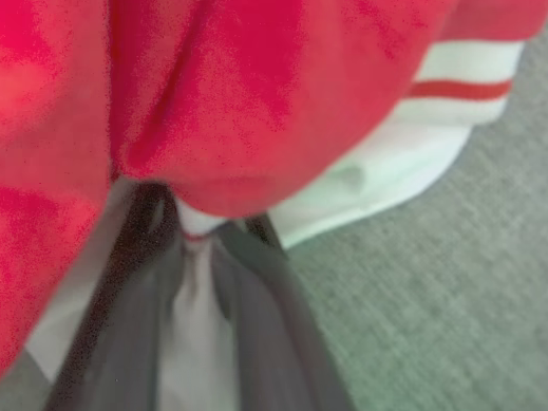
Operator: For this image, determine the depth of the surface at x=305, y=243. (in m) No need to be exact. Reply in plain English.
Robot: 0.09 m, roughly.
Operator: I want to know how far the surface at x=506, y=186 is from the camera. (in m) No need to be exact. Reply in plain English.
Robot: Depth: 0.10 m.
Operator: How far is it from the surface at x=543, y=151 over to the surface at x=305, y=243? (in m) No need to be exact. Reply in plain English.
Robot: approx 0.05 m
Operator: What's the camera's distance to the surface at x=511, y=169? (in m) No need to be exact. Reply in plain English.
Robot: The camera is 0.10 m from the surface at x=511, y=169.
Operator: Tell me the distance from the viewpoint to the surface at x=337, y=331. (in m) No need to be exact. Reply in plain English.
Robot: Maybe 0.10 m.
